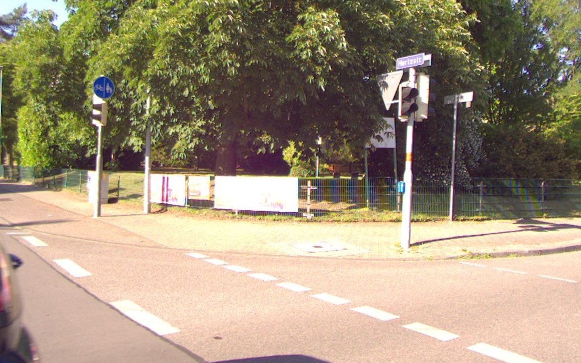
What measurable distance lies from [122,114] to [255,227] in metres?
10.8

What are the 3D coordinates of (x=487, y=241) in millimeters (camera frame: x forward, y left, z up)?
(9976, -3625, -1061)

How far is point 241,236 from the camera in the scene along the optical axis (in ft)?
33.3

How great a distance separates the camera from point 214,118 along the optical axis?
14.8 m

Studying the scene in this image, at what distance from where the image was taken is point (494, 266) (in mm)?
7935

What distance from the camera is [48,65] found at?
1771 cm

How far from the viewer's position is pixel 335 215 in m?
12.6

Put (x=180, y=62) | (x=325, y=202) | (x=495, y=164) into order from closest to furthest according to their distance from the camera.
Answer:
(x=180, y=62)
(x=325, y=202)
(x=495, y=164)

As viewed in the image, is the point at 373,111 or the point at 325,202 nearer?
the point at 373,111

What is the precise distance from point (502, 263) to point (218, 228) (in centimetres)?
559

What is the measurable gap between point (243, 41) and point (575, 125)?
30.6 metres

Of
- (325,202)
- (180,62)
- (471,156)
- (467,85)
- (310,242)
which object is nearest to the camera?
(310,242)

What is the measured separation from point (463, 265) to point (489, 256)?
110 centimetres

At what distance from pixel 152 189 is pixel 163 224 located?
441cm

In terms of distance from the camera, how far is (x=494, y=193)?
17.9 meters

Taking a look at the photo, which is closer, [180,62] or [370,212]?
[180,62]

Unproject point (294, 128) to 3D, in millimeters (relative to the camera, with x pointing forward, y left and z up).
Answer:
(12891, -94, 1274)

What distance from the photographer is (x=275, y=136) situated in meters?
13.1

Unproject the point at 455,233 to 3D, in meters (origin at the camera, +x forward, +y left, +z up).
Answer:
(10.60, -3.25, -0.99)

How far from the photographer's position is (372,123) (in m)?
12.6

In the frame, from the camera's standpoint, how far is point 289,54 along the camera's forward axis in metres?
10.7

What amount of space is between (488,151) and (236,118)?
10.3 meters
